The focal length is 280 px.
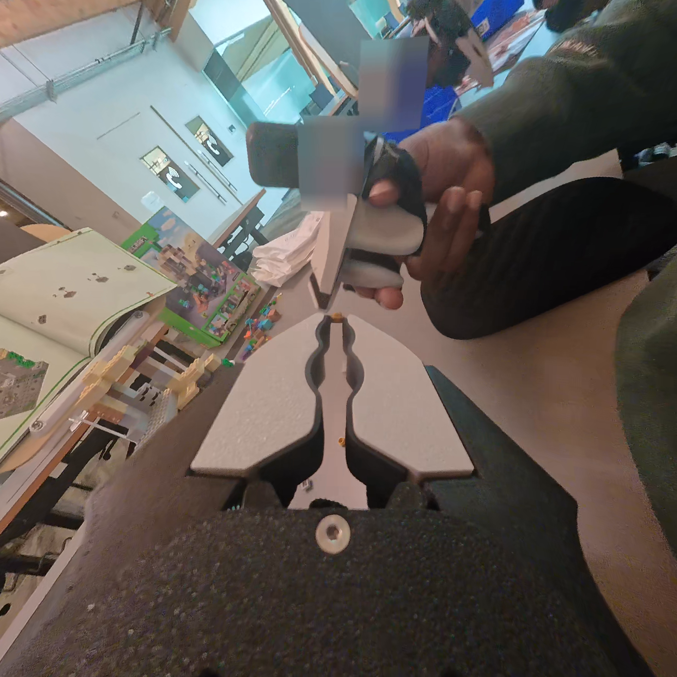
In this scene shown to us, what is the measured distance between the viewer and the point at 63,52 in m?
3.495

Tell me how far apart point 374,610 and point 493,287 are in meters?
0.254

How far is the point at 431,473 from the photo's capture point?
0.063m

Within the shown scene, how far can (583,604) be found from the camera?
4.5 cm

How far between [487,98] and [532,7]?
106.4 centimetres

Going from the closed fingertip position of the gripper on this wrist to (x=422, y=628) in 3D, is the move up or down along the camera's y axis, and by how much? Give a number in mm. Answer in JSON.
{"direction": "down", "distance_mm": 50}

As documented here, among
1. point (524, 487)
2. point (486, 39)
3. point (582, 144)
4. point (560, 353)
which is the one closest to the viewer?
point (524, 487)

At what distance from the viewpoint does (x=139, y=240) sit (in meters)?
0.569

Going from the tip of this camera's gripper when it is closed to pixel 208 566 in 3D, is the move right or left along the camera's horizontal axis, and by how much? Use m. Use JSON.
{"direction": "left", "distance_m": 0.019}

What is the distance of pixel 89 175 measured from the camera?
3.811 metres

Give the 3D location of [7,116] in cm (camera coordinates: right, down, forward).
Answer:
(-378.1, -253.9, 324.9)

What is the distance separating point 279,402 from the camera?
3.15 inches

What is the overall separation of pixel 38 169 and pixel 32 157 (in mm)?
169

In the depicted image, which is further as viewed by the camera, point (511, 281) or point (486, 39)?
point (486, 39)

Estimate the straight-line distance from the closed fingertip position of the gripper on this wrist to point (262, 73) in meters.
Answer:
6.711

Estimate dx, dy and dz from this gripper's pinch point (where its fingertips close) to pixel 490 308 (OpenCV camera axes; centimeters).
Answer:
(12.7, -1.6, 9.1)

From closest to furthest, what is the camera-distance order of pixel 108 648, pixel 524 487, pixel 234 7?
pixel 108 648
pixel 524 487
pixel 234 7

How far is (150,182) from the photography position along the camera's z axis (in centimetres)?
434.6

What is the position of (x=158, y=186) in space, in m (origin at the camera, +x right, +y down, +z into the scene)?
(-2.807, -2.373, 4.430)

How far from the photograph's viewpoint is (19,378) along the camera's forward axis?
377mm

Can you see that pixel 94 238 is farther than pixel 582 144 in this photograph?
Yes

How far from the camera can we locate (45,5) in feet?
10.264

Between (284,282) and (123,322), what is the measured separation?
0.308 metres

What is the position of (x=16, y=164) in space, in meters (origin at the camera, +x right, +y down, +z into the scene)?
(-4.331, -2.335, 3.819)

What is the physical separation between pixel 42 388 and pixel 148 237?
339mm

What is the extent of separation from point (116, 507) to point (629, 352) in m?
0.217
